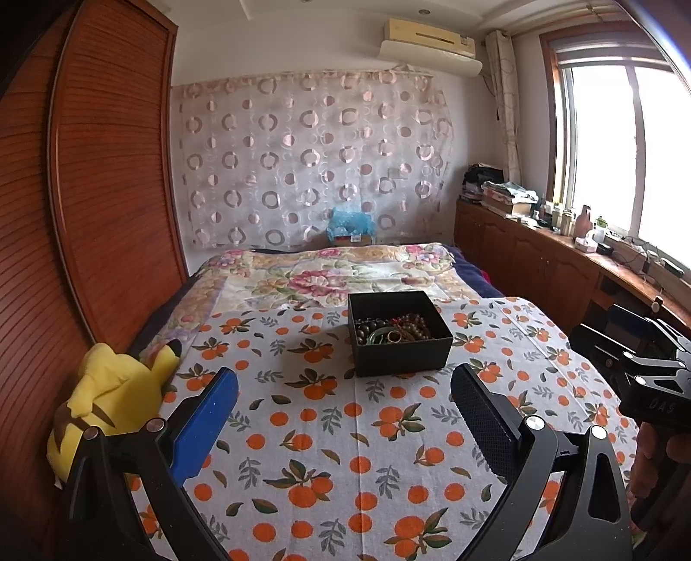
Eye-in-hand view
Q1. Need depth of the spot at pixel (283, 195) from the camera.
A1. 2.00 m

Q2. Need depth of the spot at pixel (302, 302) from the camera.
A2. 1.00 m

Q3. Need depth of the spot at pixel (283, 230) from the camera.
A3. 2.14 m

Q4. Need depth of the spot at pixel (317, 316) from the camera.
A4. 0.47 m

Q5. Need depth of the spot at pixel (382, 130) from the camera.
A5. 1.83 m

